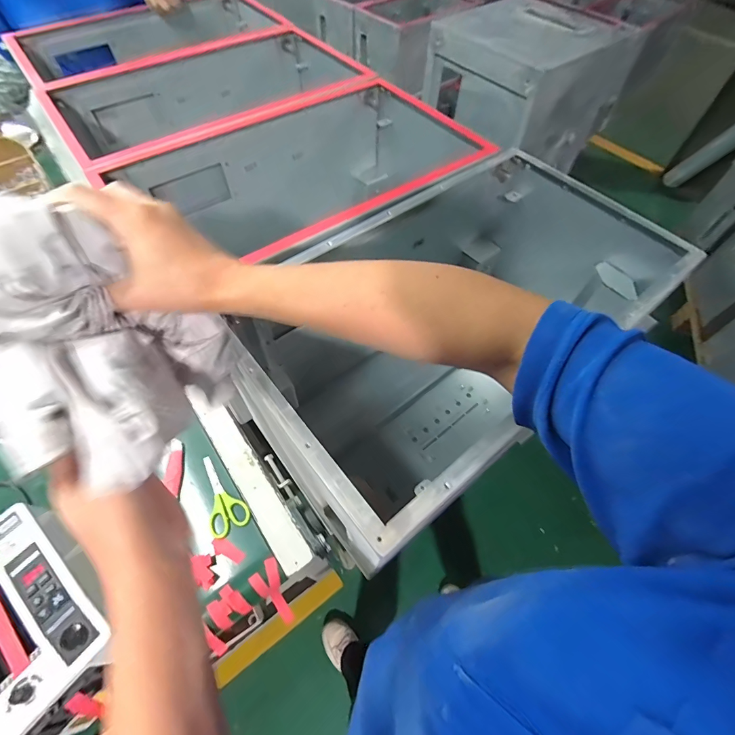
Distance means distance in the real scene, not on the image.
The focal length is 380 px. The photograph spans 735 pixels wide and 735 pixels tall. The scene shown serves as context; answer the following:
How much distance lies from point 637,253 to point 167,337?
603 millimetres

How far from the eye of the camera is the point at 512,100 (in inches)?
31.70

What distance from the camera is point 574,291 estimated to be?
0.667 m

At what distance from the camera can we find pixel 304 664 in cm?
125.0

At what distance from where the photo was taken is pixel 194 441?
634mm

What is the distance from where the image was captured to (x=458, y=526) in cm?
115.9

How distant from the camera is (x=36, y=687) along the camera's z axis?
0.368 metres

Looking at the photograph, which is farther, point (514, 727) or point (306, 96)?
point (306, 96)

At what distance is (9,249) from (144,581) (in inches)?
7.61

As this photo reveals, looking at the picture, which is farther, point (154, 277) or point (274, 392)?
point (274, 392)

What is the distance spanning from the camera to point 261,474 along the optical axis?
1.987 ft

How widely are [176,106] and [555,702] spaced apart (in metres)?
1.058

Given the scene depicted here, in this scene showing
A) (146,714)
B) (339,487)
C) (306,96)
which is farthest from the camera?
(306,96)

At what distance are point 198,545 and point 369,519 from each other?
0.388 metres

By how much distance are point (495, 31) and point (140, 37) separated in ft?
2.713

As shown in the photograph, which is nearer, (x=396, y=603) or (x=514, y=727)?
(x=514, y=727)

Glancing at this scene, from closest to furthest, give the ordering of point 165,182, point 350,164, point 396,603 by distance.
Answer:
point 165,182
point 350,164
point 396,603

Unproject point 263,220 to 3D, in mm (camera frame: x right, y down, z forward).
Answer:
(-229, -324, 831)

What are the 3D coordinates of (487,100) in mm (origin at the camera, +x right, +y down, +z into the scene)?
(274, -610, 862)

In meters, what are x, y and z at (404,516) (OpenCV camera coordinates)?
(0.029, 0.116, 0.295)

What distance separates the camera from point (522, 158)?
1.911ft

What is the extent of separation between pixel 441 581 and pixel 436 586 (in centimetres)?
2.4

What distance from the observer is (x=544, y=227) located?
0.626 meters
